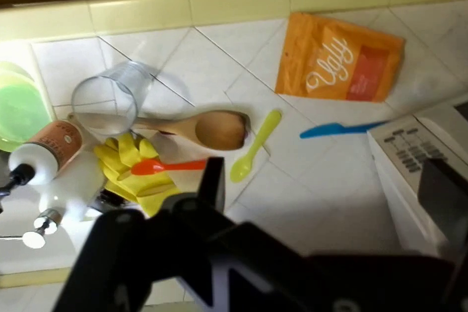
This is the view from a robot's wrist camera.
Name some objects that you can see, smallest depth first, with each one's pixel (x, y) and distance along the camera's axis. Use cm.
1. clear drinking glass: [108, 103], 52.1 cm
2. white soap bottle: [71, 193], 55.9 cm
3. orange pouch: [321, 57], 57.4 cm
4. orange plastic spoon: [148, 166], 61.9 cm
5. wooden spoon: [221, 130], 62.7 cm
6. yellow rubber glove: [116, 156], 62.8 cm
7. blue plastic knife: [334, 128], 65.7 cm
8. yellow-green plastic spoon: [243, 166], 67.3 cm

